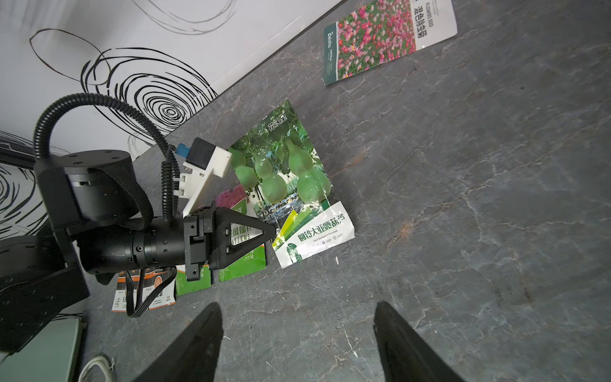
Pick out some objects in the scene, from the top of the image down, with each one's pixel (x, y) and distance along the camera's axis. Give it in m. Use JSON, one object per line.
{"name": "green seed packet", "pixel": [380, 31], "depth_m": 0.312}
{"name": "green seed packet", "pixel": [287, 184], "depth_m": 0.273}

